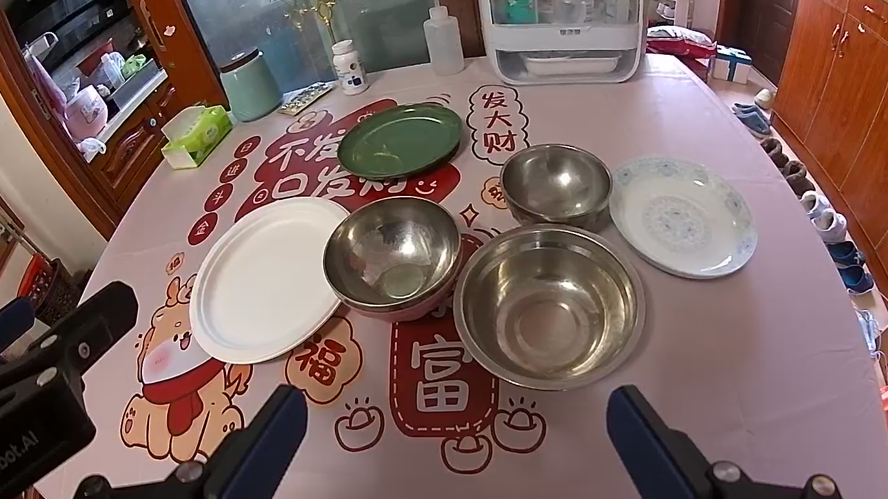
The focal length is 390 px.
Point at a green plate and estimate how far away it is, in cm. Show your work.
Position in the image: (400, 142)
Edges: (340, 162), (463, 122)
Size in the image = √((463 − 340)² + (162 − 122)²) = 129 px
Actual size ≈ 17.7 cm
Depth = focal length × actual size ÷ size in the image = 390 × 17.7 ÷ 129 = 53.5 cm
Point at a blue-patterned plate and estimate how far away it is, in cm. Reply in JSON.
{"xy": [685, 217], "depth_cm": 37.8}
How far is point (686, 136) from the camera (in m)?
0.47
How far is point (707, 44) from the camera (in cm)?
174.3
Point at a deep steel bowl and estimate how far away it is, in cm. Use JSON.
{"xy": [555, 185], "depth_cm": 38.9}
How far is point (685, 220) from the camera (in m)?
0.38
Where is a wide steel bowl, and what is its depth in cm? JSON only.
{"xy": [548, 309], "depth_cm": 34.9}
